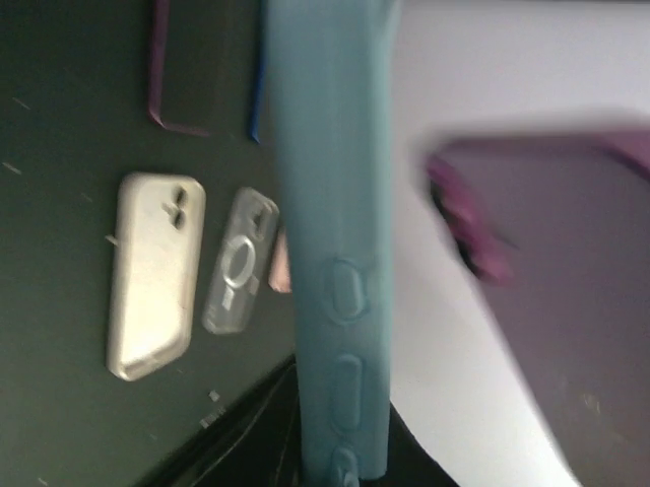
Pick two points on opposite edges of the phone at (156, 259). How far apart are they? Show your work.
True size ≈ 15.8 cm
Endpoints: (146, 374), (164, 174)
Size in the image = √((164 - 146)² + (374 - 174)²) = 201 px
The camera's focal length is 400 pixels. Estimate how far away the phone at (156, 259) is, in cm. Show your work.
Distance from the camera = focal length × true size / size in the image = 400 × 15.8 / 201 = 31.4 cm
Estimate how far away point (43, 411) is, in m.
0.244
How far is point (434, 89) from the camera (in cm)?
71.3
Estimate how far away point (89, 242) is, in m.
0.249
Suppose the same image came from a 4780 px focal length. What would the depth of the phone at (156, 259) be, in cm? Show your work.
Distance from the camera = focal length × true size / size in the image = 4780 × 15.8 / 201 = 375.7 cm
